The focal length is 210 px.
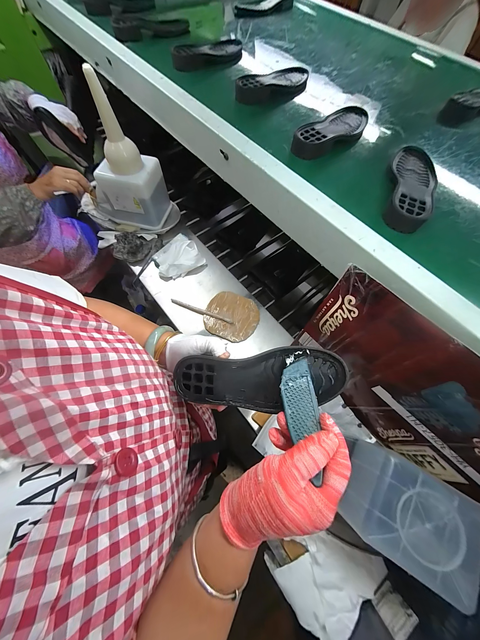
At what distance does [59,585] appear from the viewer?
5.61 inches

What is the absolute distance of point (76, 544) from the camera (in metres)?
0.158

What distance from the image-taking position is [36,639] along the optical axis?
4.99 inches

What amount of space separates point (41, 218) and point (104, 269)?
638 millimetres

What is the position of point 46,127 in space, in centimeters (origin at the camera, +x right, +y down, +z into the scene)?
(-62.8, -62.7, 68.5)

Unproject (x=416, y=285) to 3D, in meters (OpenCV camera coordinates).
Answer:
(0.240, -0.046, 0.287)

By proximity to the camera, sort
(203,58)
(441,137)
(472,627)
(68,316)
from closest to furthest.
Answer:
(68,316)
(472,627)
(441,137)
(203,58)

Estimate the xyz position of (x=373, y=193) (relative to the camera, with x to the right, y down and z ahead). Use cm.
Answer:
(23.4, -22.2, 36.9)

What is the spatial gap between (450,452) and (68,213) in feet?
4.821

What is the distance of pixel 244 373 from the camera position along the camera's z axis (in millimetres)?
273

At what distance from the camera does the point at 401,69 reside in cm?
59.4

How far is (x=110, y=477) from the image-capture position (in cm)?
18.0

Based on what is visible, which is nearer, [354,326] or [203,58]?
[354,326]

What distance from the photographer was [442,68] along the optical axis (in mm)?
581

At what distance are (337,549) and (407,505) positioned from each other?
20.4 centimetres

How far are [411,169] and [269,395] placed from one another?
488 millimetres

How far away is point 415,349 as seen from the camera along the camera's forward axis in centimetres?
29.9

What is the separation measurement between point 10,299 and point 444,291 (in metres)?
0.481

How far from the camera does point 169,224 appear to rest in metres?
0.719

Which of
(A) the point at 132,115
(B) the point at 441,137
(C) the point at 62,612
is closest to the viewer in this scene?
(C) the point at 62,612

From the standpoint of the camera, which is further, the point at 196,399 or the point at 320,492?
the point at 196,399

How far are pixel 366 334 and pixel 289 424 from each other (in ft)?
0.737
